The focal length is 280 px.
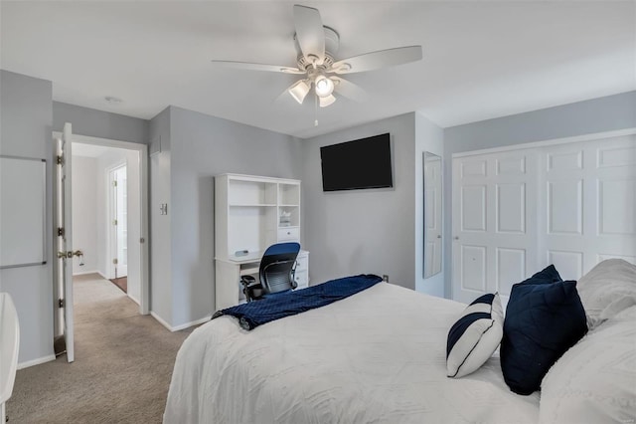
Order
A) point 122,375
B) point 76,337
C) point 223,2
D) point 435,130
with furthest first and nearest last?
point 435,130
point 76,337
point 122,375
point 223,2

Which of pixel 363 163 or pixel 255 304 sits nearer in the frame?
pixel 255 304

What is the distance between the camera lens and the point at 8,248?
2.25 metres

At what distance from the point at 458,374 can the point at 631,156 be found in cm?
325

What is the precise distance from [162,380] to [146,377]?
0.15 m

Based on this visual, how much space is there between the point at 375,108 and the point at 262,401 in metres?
2.95

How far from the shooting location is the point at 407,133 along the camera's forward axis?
3.34 meters

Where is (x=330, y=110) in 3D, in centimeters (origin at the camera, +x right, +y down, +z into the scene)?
(15, -118, 329)

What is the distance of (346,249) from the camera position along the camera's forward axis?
400 cm

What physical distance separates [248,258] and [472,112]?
10.5 ft

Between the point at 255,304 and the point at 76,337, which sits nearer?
the point at 255,304

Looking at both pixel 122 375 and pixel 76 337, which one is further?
pixel 76 337

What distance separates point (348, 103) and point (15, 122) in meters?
2.94

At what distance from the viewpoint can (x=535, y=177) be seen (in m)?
3.27

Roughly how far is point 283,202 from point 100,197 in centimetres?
420

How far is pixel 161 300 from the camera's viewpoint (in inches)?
130

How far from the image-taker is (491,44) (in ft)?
6.40

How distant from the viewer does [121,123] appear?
3.36 meters

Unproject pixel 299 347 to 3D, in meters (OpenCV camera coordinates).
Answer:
(-0.08, 0.63, 1.30)

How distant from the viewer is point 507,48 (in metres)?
2.00

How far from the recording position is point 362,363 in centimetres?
118

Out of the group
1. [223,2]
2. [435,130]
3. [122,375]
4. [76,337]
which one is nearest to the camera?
[223,2]

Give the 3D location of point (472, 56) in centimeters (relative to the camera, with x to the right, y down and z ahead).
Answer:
(116, -117, 211)
